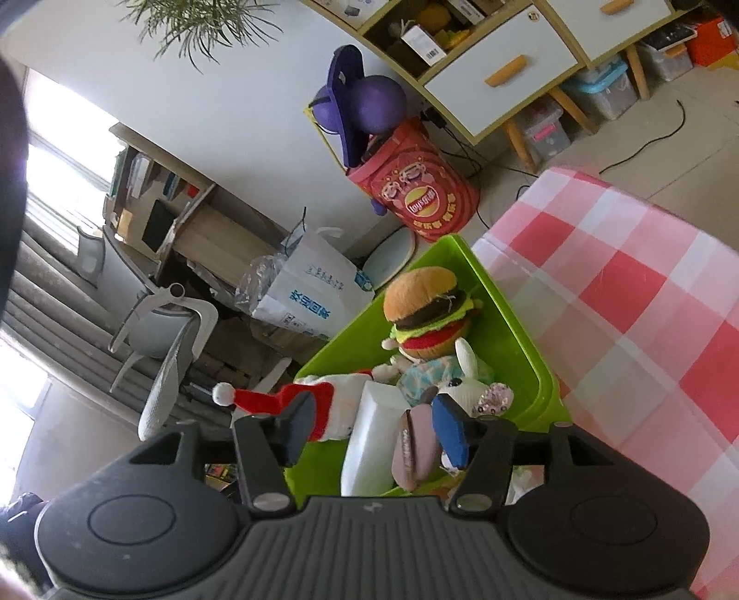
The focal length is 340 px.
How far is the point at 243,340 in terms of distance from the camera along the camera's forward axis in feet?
5.755

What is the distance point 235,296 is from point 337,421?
0.950 m

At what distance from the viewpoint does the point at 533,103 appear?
70.3 centimetres

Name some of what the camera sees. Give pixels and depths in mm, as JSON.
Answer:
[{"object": "office chair", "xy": [171, 333], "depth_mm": 1121}]

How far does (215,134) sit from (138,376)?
44.22 inches

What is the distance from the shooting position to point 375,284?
1185 mm

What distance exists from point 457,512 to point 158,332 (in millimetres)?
1346

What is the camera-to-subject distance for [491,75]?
0.602 meters

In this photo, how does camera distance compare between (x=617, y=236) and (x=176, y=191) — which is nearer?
(x=617, y=236)

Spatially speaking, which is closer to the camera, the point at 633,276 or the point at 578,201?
the point at 633,276

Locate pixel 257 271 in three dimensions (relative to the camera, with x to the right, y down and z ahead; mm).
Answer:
(-380, -164, 1092)

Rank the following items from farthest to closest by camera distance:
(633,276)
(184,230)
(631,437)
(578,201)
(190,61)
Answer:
1. (184,230)
2. (190,61)
3. (578,201)
4. (633,276)
5. (631,437)

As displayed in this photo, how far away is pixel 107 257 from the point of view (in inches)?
40.56

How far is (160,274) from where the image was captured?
3.679 feet

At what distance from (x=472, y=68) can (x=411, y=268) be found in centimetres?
61.8

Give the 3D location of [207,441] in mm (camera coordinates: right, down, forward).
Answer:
(-43, 32, 79)

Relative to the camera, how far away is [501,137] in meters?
0.892

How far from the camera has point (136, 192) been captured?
1.154 metres
